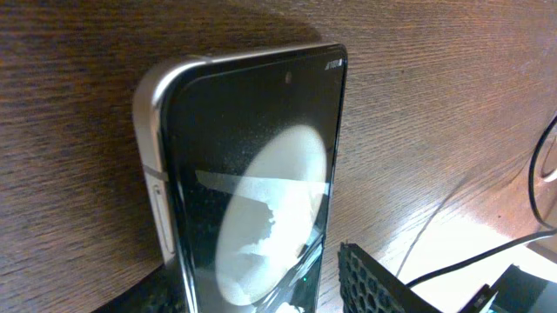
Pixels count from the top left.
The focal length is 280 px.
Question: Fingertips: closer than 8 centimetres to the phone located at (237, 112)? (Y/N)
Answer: Y.

